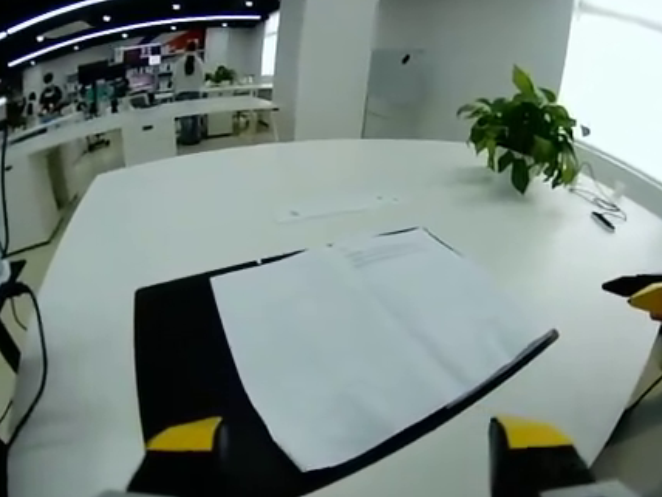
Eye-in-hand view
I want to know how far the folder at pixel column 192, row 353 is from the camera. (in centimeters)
Around 31.3 centimeters
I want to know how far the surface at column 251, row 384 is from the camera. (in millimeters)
Around 286 millimeters
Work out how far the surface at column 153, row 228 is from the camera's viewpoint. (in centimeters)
Around 54.5 centimeters
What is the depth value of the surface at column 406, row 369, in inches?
Around 11.9 inches
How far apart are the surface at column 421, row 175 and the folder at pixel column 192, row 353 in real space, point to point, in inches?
Around 31.0 inches
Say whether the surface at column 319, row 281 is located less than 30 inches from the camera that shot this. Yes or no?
Yes
